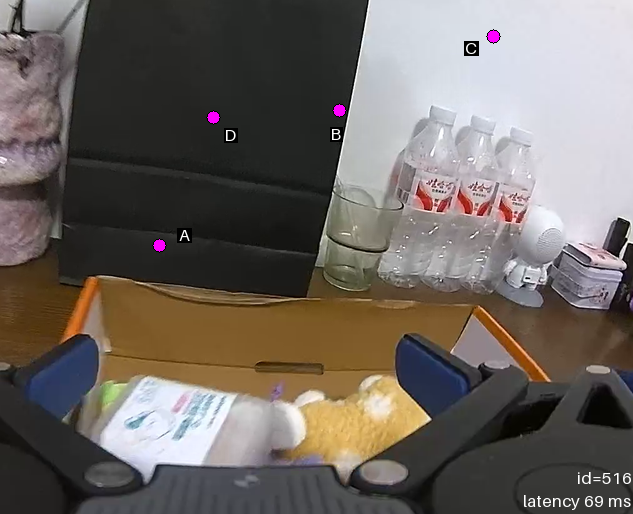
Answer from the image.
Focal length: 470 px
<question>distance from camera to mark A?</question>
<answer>435 millimetres</answer>
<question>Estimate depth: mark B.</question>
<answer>418 millimetres</answer>
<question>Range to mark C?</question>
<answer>537 millimetres</answer>
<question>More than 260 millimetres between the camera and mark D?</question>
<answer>yes</answer>
